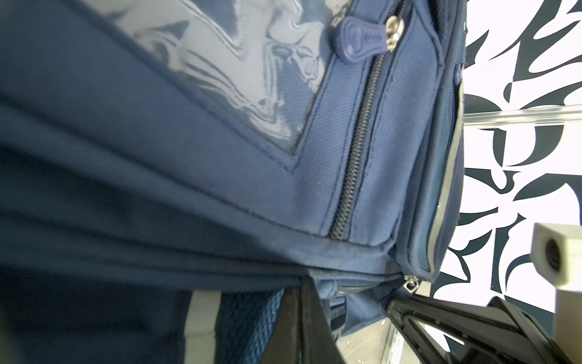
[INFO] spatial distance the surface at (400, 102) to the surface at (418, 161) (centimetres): 4.9
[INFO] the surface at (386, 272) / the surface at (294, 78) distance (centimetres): 13.6
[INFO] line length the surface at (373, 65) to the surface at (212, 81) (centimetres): 6.7
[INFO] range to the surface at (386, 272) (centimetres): 14.3
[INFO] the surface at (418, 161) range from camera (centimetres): 13.2
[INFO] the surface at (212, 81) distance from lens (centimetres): 5.6
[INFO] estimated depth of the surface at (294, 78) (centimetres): 6.8
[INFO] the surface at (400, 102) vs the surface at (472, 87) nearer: surface at (400, 102)
